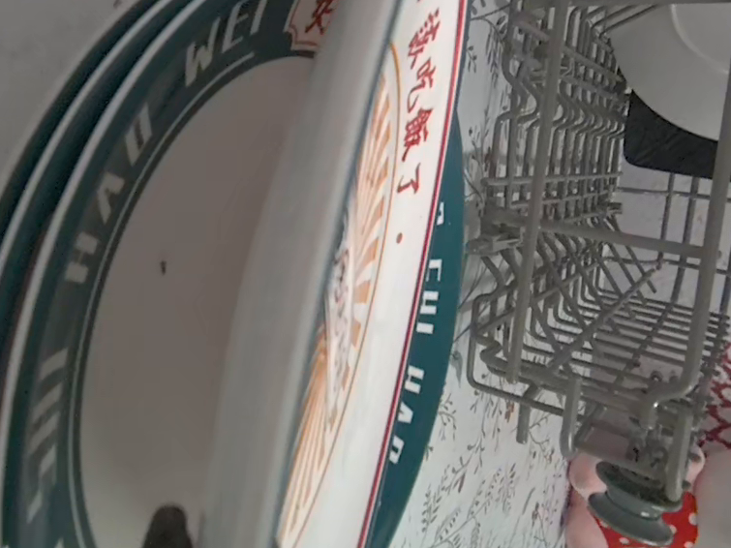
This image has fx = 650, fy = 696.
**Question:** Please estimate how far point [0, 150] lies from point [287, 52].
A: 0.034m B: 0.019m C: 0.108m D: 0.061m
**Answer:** D

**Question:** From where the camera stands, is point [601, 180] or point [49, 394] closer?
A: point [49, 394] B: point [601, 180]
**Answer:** A

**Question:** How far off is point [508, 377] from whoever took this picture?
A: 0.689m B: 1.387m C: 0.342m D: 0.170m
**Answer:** C

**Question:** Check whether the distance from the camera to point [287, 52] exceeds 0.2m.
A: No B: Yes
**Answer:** A

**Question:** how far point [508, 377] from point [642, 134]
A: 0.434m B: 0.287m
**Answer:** B

